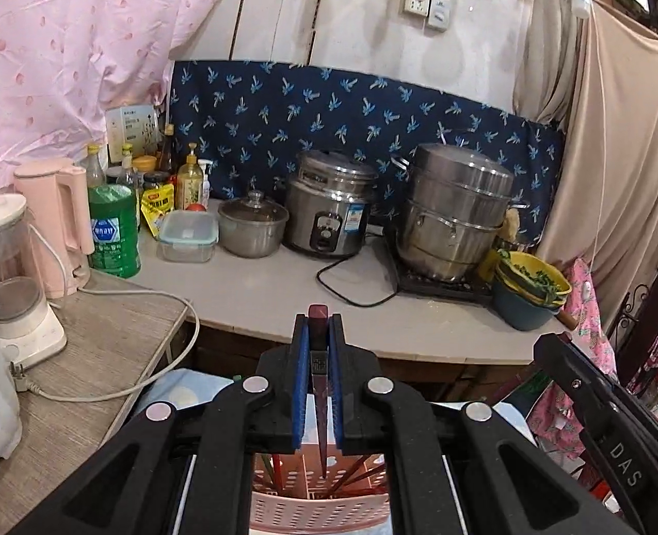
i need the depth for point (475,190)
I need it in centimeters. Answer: 65.7 cm
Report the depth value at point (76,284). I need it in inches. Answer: 18.4 in
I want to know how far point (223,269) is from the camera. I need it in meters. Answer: 0.723 m
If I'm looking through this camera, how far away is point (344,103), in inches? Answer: 35.5 in
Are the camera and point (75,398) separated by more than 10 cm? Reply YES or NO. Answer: YES
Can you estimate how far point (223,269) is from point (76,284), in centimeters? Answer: 34.8 cm
